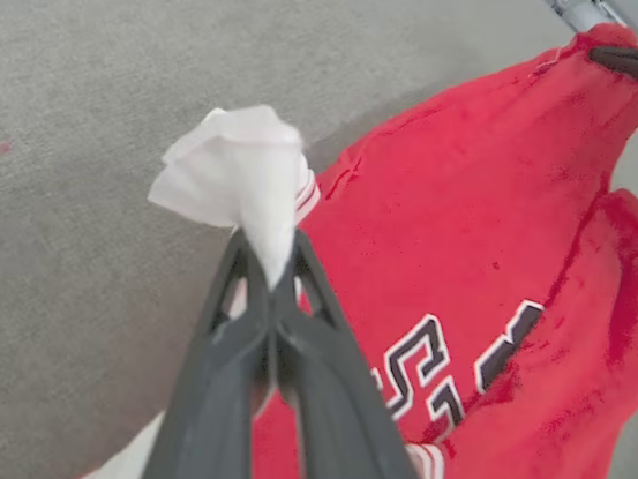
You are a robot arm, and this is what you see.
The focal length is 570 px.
the jersey @ 516,218 or the point at 513,449 in front:
The point at 513,449.
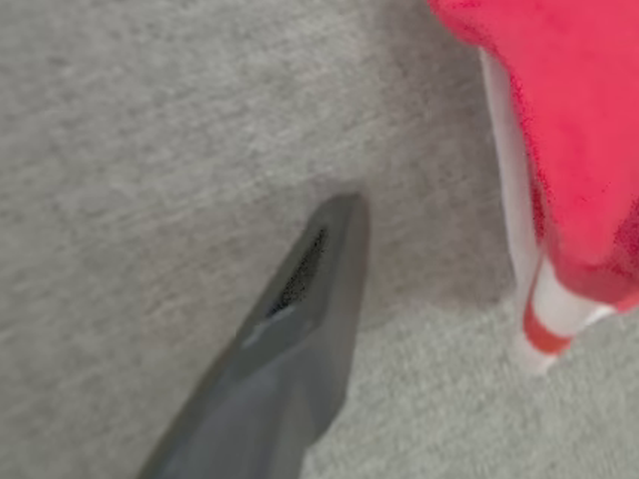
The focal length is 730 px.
the point at 239,11 or the point at 373,464 in front:
The point at 239,11.
